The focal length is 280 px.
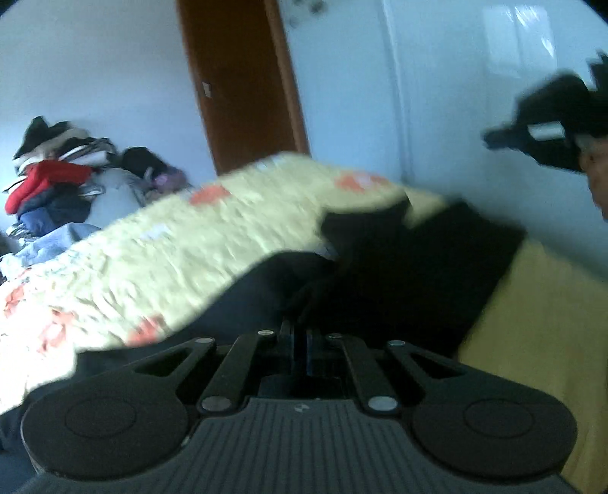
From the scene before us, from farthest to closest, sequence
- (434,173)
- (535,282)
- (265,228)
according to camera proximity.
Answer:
(434,173) → (265,228) → (535,282)

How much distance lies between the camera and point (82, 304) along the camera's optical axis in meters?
0.322

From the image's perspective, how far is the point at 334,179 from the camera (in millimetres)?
491

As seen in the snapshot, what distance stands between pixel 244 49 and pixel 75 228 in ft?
7.108

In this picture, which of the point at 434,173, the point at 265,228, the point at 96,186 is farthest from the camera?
the point at 96,186

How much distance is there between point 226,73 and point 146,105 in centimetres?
74.6

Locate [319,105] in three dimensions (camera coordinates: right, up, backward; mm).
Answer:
(79, 713, -1214)

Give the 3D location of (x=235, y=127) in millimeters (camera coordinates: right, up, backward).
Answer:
(-597, 1145, -2313)

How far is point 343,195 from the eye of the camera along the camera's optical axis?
432 mm

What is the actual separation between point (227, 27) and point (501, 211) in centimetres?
256.0

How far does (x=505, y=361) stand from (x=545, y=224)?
54.5 cm

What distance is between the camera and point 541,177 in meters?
0.445

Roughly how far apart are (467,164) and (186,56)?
7.793 feet

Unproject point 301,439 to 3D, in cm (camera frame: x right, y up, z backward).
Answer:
(0.0, -3.7, -4.9)

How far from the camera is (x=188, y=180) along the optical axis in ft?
7.401

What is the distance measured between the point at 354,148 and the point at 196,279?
0.985 m

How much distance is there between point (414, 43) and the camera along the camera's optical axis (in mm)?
585

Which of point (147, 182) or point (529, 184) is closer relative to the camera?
point (529, 184)

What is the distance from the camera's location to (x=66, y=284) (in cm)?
38.7

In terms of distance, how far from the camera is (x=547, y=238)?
1.580 feet

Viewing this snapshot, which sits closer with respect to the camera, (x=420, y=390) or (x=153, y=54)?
(x=420, y=390)

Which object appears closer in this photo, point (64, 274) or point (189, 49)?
point (64, 274)

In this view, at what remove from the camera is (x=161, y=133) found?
2.036 m
